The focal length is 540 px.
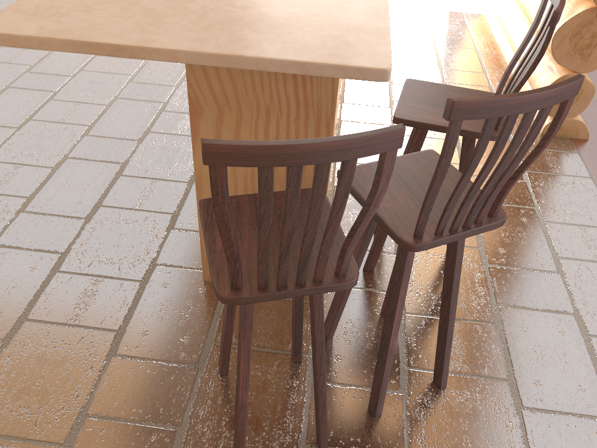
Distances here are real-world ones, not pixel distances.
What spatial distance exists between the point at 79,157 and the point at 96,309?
4.23 feet

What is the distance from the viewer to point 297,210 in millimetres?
1139

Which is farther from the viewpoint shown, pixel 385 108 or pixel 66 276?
pixel 385 108

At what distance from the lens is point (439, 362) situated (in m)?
2.10

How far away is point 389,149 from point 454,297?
0.96m

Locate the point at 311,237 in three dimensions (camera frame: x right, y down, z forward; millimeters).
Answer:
(30, 30, 1228)

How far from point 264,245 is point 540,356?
5.38 feet

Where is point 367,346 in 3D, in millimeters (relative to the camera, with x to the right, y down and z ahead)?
(294, 521, 2305)

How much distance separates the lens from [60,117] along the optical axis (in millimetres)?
3673

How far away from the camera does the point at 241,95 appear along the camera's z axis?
193 centimetres

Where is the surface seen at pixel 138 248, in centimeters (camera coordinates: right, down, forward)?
(-80, 12, 270)

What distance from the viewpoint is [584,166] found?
353cm

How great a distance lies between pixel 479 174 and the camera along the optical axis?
1401 millimetres

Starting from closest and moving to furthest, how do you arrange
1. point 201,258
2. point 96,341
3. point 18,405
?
point 18,405 → point 96,341 → point 201,258

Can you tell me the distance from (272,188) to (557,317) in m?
1.94

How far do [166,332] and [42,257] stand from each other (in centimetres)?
80

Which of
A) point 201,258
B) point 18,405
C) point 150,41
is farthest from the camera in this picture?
point 201,258

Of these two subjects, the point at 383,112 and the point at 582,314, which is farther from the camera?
the point at 383,112

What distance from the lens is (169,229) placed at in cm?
283

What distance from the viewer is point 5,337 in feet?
7.34

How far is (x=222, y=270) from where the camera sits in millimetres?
1402

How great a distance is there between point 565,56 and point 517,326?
1987mm

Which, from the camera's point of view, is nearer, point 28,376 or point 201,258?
point 28,376
